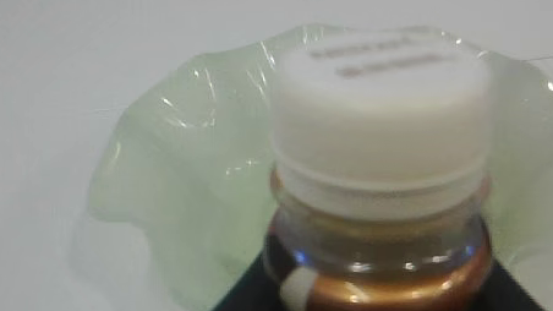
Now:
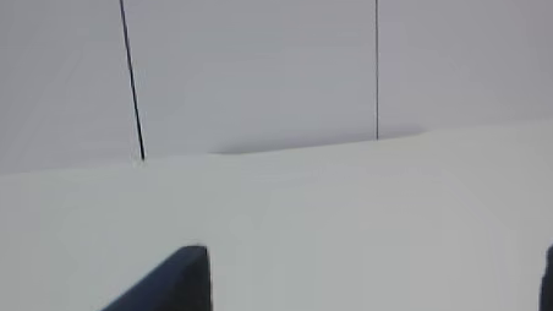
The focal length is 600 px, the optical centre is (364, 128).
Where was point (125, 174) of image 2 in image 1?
out of view
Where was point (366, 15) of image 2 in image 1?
out of view
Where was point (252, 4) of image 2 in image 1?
out of view
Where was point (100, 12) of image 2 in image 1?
out of view
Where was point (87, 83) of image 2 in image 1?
out of view
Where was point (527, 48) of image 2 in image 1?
out of view
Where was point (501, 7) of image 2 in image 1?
out of view
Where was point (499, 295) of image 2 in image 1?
out of view
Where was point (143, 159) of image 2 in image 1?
out of view
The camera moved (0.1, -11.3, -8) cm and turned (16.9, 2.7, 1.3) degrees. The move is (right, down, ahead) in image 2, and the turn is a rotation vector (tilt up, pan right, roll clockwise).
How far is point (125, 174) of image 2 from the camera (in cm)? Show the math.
Match in image 1: out of view, so can't triangulate
Depth by eye: about 95.0 cm
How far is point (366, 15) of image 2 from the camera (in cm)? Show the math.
Match in image 1: out of view, so can't triangulate
Depth by eye: about 101.8 cm
